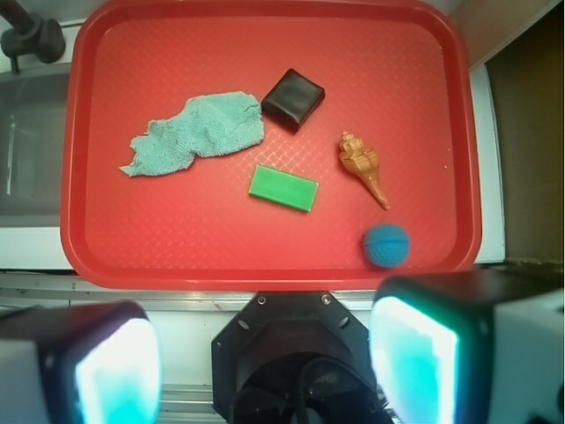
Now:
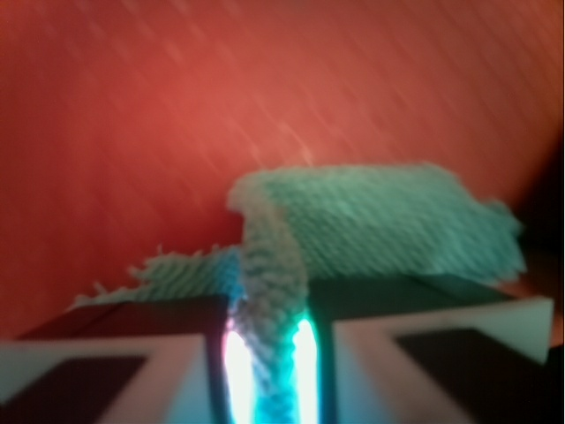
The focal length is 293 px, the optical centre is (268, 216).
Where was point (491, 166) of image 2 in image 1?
[261, 97]
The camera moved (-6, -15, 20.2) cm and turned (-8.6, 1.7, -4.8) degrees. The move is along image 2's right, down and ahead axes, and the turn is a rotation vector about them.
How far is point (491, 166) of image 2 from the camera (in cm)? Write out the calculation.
Match in image 1: (261, 97)
Lens distortion: too large to triangulate
Estimated depth ≈ 7.0 cm
